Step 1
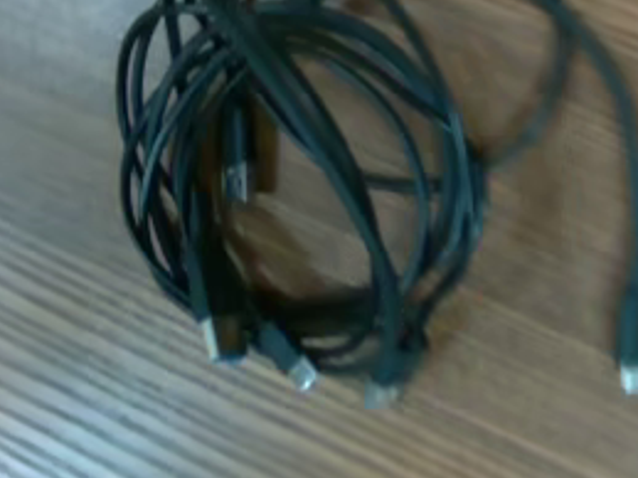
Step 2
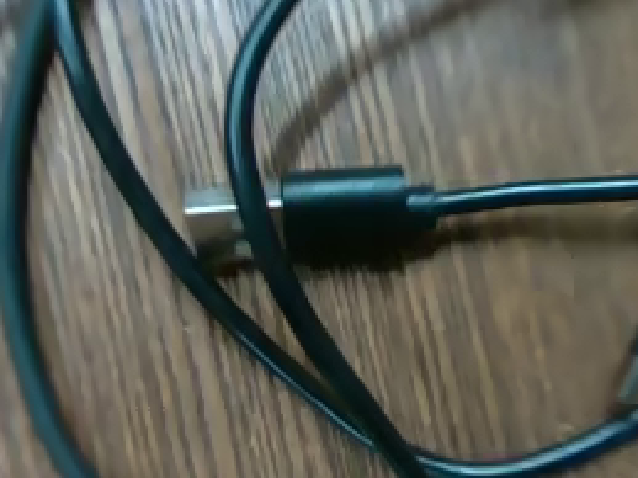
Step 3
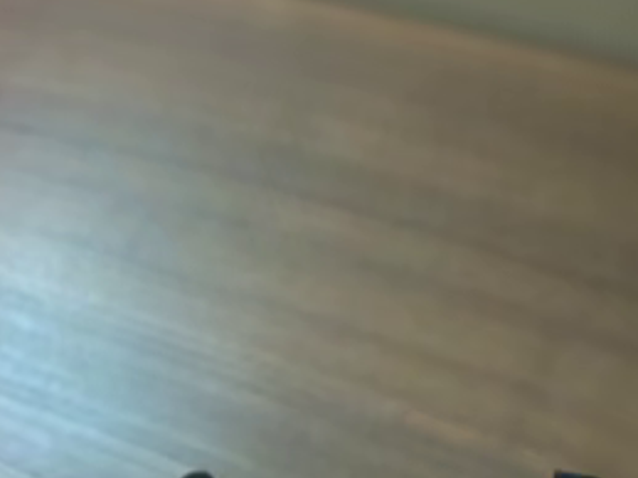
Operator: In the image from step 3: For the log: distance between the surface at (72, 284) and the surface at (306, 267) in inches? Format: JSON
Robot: {"estimate_in": 7.3}
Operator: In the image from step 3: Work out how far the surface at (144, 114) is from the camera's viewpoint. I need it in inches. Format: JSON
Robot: {"estimate_in": 29.5}
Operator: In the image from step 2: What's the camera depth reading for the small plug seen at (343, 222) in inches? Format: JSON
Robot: {"estimate_in": 4.4}
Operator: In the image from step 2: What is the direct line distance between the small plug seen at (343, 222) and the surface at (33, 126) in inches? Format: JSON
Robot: {"estimate_in": 1.8}
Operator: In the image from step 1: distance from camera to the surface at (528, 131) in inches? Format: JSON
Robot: {"estimate_in": 9.2}
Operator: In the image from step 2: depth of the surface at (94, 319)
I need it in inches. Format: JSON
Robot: {"estimate_in": 4.6}
